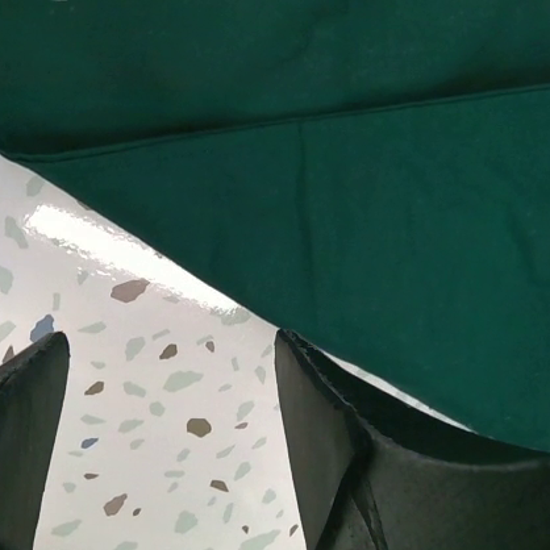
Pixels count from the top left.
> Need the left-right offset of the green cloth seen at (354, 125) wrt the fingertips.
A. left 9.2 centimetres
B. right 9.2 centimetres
B. right 9.2 centimetres
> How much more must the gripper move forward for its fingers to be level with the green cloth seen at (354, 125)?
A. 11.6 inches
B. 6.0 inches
B. 6.0 inches
